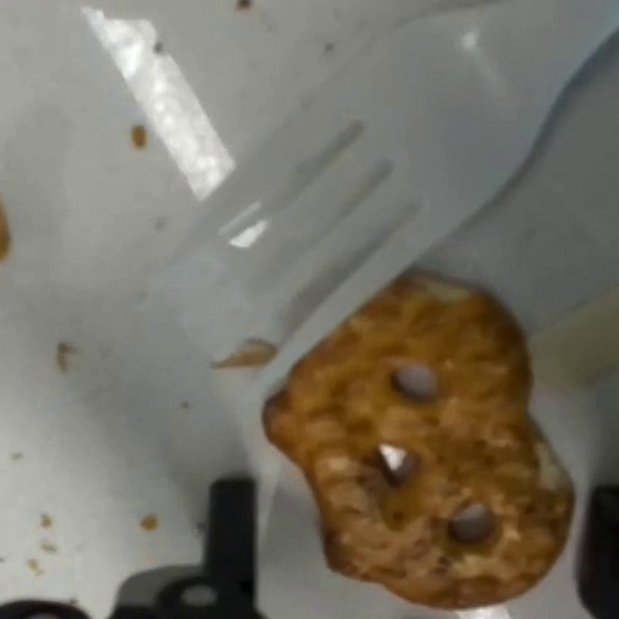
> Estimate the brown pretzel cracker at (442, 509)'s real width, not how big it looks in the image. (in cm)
Approx. 3.7 centimetres
